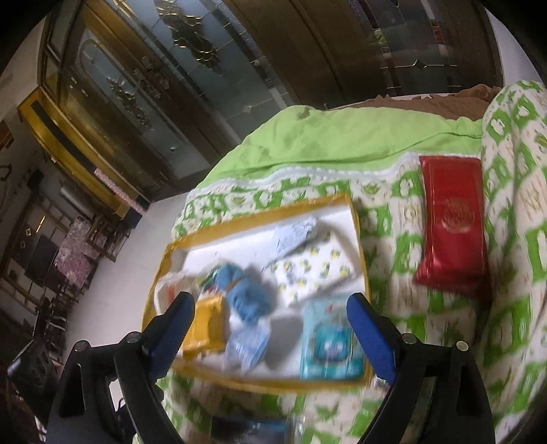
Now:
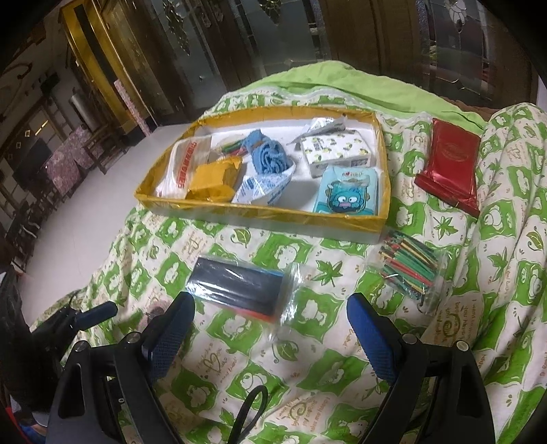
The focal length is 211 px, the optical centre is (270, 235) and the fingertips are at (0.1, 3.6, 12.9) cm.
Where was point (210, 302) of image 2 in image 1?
out of view
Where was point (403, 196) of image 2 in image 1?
[399, 308]
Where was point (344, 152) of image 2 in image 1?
[322, 280]
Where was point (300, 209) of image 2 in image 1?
[288, 365]
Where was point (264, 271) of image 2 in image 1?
[269, 428]
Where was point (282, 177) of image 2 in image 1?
[261, 338]
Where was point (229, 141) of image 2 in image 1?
[204, 273]
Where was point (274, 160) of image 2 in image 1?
[250, 309]
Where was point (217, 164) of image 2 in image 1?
[200, 313]
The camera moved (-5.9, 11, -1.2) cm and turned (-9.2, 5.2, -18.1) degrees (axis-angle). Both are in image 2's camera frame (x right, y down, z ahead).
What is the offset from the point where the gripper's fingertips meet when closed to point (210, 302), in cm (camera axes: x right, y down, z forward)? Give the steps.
Same point in image 1: out of view, so can't triangulate
Depth by eye ~ 16.2 cm
Right of the camera ~ -4.9 cm
Down from the camera ~ 5.5 cm
From the fingertips = (right, down, depth) - fingertips = (-4.9, 5.5, 16.2) - (0.1, 3.6, 12.9) = (-5.0, 1.9, 3.3) cm
Between the fingers? no
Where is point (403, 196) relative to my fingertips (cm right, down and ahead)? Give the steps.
Same point in image 1: (399, 308)
Lens distortion: too large to triangulate
Depth by eye ~ 18.4 cm
Right of the camera ~ 13.8 cm
Down from the camera ~ -4.1 cm
From the fingertips = (right, down, depth) - fingertips = (13.8, -4.1, 18.4) - (0.1, 3.6, 12.9) = (13.7, -7.7, 5.5) cm
Between the fingers? no
